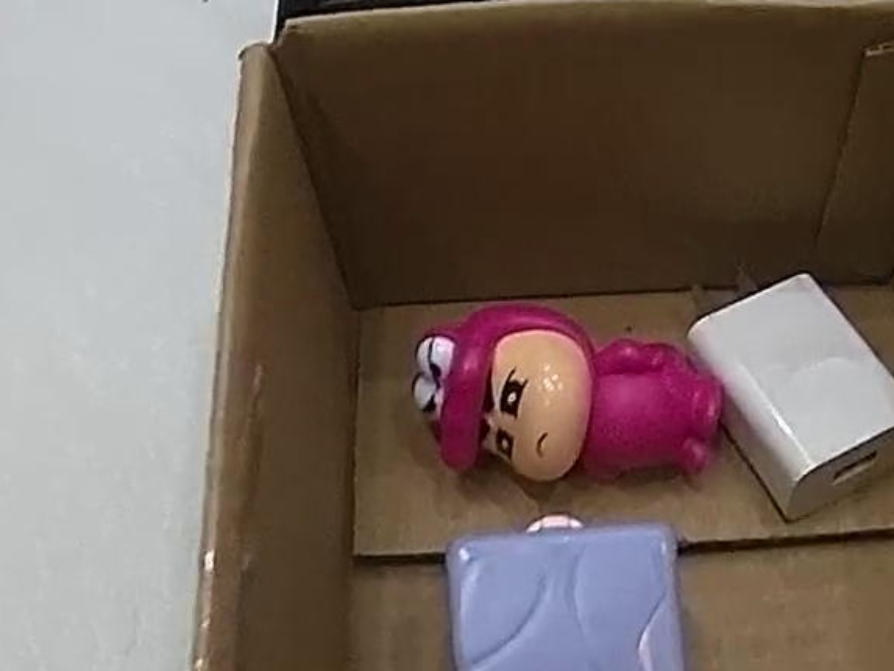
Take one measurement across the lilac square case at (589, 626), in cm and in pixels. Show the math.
Actual size: about 4.2 cm
Edge pixels: (450, 636), (680, 620)
Size in pixels = sqrt((680 - 450)^2 + (636 - 620)^2) = 231 px
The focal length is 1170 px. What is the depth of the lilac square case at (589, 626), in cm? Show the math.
Distance = focal length * actual size / size in pixels = 1170 * 4.2 / 231 = 21.3 cm
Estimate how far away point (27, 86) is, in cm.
37.5
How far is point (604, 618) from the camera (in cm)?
20.2
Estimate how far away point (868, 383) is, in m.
0.228
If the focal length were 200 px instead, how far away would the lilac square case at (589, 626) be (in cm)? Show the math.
Distance = focal length * actual size / size in pixels = 200 * 4.2 / 231 = 3.6 cm
